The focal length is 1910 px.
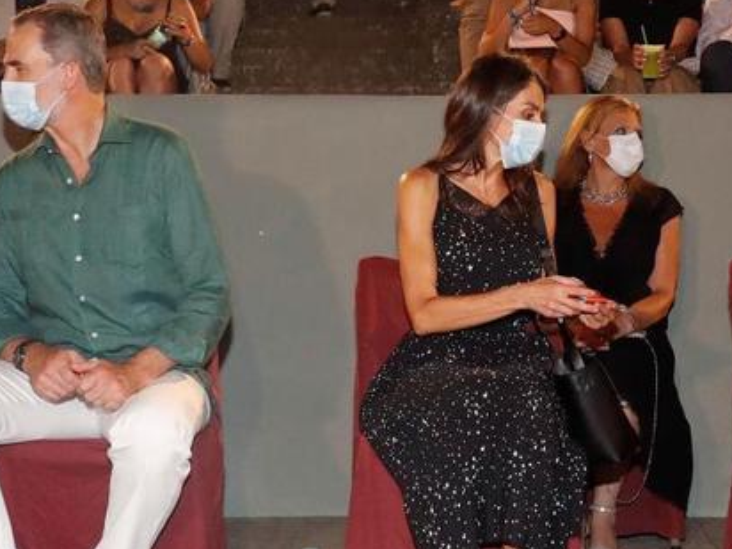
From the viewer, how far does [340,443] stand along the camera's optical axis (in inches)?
220

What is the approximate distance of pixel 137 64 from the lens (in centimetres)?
631

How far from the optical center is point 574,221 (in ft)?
17.0

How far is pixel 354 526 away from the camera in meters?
4.17

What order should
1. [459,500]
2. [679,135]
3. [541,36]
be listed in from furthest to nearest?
[541,36], [679,135], [459,500]

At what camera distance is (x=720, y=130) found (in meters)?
5.55

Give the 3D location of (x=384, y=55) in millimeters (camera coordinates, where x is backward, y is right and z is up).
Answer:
(-8915, 87, 1018)

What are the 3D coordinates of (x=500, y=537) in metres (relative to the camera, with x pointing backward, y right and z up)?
(-4.08, 0.29, -0.56)

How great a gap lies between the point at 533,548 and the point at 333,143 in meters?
1.85

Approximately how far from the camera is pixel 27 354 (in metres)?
4.23

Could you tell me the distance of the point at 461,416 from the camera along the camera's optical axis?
4067 millimetres

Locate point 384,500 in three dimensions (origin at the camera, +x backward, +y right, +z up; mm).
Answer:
(-4162, 41, -492)

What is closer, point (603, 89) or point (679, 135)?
point (679, 135)

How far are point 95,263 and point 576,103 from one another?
6.00 ft

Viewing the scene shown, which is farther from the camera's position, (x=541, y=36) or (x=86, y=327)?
(x=541, y=36)

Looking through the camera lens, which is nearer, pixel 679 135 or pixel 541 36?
pixel 679 135

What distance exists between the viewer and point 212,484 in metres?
4.25

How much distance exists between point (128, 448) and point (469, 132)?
41.5 inches

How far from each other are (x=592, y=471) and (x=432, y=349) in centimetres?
53

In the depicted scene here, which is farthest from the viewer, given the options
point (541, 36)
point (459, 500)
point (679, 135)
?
point (541, 36)

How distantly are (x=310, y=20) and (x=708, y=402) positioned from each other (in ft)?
14.0

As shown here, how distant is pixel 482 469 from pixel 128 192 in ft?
3.41

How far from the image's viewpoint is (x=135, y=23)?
651 centimetres
